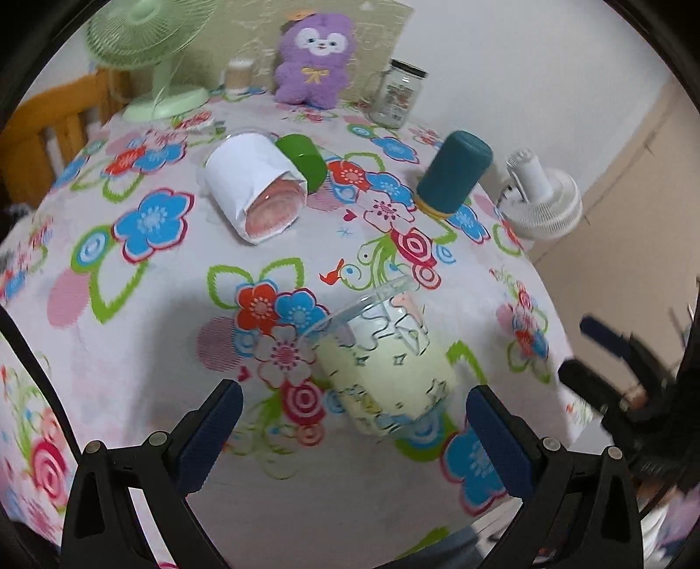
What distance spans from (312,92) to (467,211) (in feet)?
1.14

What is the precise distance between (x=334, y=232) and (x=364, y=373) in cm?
15.5

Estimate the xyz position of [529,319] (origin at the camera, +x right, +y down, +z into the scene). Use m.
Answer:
(0.216, 0.018, 0.277)

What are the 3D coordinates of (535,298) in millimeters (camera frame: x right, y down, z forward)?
(250, -10, 306)

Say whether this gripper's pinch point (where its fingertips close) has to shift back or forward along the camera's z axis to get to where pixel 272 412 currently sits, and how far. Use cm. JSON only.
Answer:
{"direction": "forward", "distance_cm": 2.0}

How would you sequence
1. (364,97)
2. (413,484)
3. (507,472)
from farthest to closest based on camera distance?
(364,97), (413,484), (507,472)

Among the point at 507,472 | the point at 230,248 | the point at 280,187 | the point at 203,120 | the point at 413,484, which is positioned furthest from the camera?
the point at 203,120

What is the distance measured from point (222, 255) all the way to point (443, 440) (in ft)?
0.72

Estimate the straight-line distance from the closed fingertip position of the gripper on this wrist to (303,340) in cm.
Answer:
6.0

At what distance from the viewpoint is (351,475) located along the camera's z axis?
0.470ft

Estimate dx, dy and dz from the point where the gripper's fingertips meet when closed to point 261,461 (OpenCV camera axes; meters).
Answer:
(-0.053, 0.057, 0.002)

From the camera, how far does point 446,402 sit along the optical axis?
189mm

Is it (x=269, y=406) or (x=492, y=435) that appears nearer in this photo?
(x=492, y=435)

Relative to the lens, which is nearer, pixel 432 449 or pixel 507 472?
pixel 507 472

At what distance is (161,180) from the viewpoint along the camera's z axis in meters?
0.21

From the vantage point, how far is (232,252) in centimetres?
19.7

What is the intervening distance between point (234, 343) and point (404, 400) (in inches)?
4.44

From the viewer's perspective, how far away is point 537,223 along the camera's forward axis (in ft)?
1.97

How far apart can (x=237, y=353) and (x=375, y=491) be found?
126mm

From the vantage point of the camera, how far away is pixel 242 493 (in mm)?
118

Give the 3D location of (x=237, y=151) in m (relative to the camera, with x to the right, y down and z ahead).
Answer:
(-0.086, -0.115, 0.164)

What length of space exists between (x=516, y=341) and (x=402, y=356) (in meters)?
0.20

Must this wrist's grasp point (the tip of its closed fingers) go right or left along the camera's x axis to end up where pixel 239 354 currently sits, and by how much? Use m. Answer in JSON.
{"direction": "left", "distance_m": 0.072}

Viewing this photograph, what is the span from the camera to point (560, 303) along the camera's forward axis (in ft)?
3.29

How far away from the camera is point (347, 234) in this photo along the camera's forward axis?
0.24 metres

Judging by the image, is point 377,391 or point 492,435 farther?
point 377,391

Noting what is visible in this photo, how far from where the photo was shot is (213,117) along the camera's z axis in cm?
30.2
